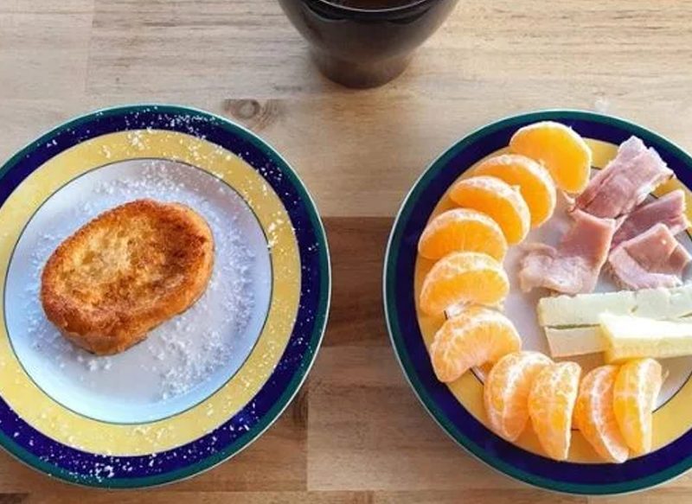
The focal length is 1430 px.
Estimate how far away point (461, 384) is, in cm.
74.6
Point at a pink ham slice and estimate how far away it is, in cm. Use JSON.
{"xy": [624, 181], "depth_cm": 78.4}
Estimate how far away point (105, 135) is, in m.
0.801
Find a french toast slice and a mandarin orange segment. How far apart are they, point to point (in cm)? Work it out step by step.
French toast slice: at (127, 274), depth ≈ 76.7 cm
Mandarin orange segment: at (600, 414), depth ≈ 72.5 cm
Difference across the image ≈ 25.6 cm
Depth difference = 76.7 − 72.5 = 4.2 cm
Straight-line distance = √(difference across the image² + depth difference²) = √(25.6² + 4.2²) = 25.9 cm
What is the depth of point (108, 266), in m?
0.770
